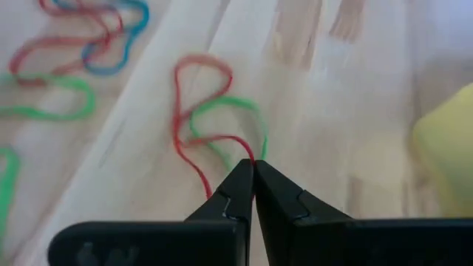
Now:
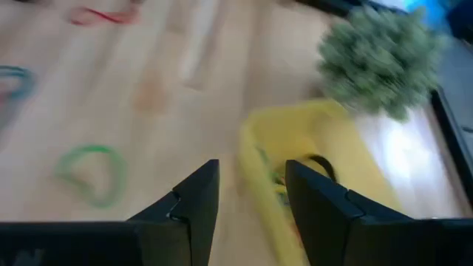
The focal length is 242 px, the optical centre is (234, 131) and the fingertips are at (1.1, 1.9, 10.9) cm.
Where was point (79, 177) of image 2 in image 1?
[212, 141]
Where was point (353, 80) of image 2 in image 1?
out of view
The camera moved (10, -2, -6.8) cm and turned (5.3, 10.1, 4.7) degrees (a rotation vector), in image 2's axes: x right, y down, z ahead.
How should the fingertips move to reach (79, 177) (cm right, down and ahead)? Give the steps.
Match in image 1: (212, 141)
Lens distortion: small
Without the rotation = (212, 141) rotated by (-5.3, -10.1, -4.7) degrees = (169, 168)
Shift in x = 169 - 79 = 90 px
Pixels from centre = 169 - 234 = -65 px
Depth = (focal length * move right - pixels from centre * move ahead) / shift = (242 * 10 - (-65) * (-6.8)) / 90 = (2420 - 442) / 90 = 1978 / 90 = 22.0 cm
Right of the camera ≈ -14.3 cm
Down from the camera ≈ 4.2 cm
Offset = (right, down, depth) - fingertips = (-14.3, 4.2, 22.0) - (1.1, 1.9, 10.9) = (-15.4, 2.3, 11.1) cm
Between the fingers? no
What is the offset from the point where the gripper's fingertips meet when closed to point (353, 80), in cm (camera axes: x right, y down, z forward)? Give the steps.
Match in image 1: out of view, so can't triangulate
Depth by eye ≈ 27.6 cm
Right of the camera = (x - centre x) * depth / focal length = (353 - 234) * 27.6 / 242 = 13.6 cm
Down from the camera = (y - centre y) * depth / focal length = (80 - 131) * 27.6 / 242 = -5.8 cm
Offset = (right, down, depth) - fingertips = (13.6, -5.8, 27.6) - (1.1, 1.9, 10.9) = (12.5, -7.7, 16.7) cm
Between the fingers? no
